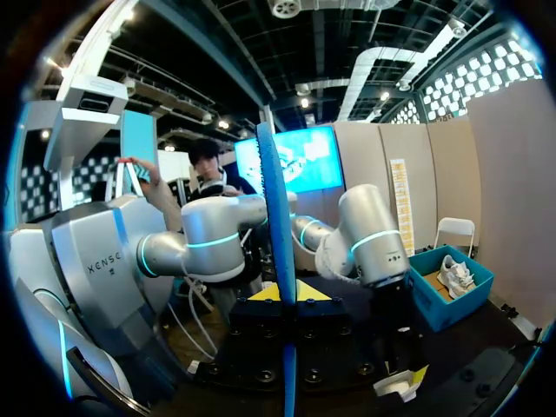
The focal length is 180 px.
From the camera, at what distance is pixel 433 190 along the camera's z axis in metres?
1.96

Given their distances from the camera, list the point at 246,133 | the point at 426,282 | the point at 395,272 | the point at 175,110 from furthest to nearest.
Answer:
1. the point at 246,133
2. the point at 175,110
3. the point at 426,282
4. the point at 395,272

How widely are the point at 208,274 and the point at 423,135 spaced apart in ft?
9.07

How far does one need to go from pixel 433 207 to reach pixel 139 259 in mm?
2925

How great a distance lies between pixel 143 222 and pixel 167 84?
4.64m

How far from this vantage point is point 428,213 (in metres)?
2.03

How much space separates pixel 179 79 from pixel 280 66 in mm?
2544

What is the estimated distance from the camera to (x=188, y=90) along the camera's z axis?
332.5 cm

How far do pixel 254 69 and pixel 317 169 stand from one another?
371.7 cm

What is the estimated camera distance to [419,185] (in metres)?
1.99

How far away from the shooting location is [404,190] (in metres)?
2.01

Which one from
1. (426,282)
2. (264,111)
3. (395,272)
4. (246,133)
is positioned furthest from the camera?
(246,133)

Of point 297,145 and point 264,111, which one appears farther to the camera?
point 264,111

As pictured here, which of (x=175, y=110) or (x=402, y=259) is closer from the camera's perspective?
(x=402, y=259)

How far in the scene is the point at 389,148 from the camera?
196.3 centimetres

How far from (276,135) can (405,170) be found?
1655mm

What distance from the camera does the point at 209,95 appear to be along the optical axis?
12.641 ft

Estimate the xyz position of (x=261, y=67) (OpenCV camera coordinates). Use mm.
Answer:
(-755, -3767, 3558)

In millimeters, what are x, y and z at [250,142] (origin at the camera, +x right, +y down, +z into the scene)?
(-411, -733, 1766)

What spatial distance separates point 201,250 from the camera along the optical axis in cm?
33.8

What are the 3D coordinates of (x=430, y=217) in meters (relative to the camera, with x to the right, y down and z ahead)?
(1.978, 0.056, 2.035)

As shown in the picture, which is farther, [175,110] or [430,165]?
[175,110]

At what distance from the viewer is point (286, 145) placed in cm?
176.4
